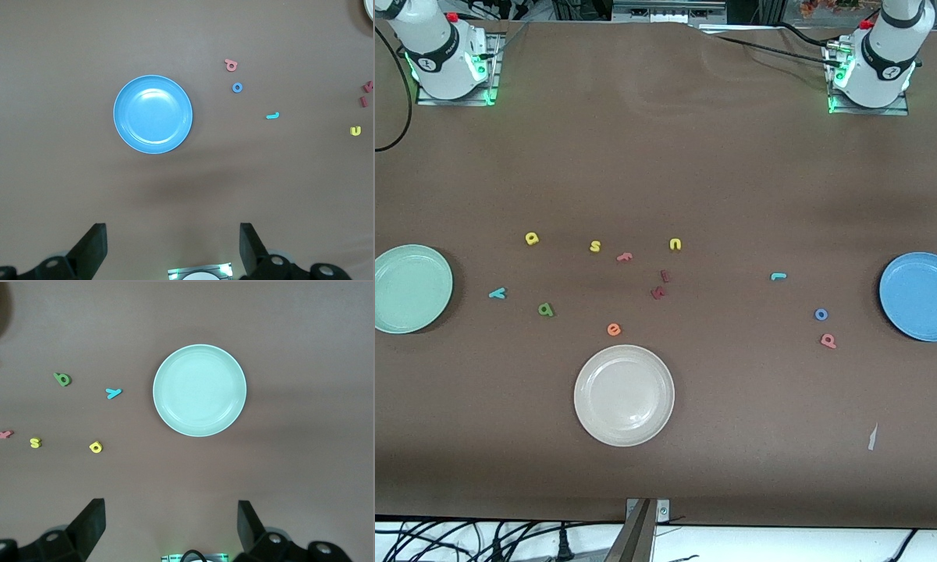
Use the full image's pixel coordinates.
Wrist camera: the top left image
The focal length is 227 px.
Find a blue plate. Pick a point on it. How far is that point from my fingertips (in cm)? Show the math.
Where the fingertips would meet: at (174, 228), depth ≈ 16.4 cm
Blue plate: at (152, 115), depth ≈ 58.2 cm
Ahead = object depth - fingertip depth = 58.2 - 16.4 = 41.8 cm
Right of the fingertips ≈ -8.1 cm
Down from the fingertips ≈ -13.3 cm
Straight-line distance = √(ahead² + right² + down²) = √(41.8² + (-8.1)² + (-13.3)²) = 44.6 cm
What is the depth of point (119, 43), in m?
0.553
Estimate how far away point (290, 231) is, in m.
0.661
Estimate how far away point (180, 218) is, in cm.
64.8
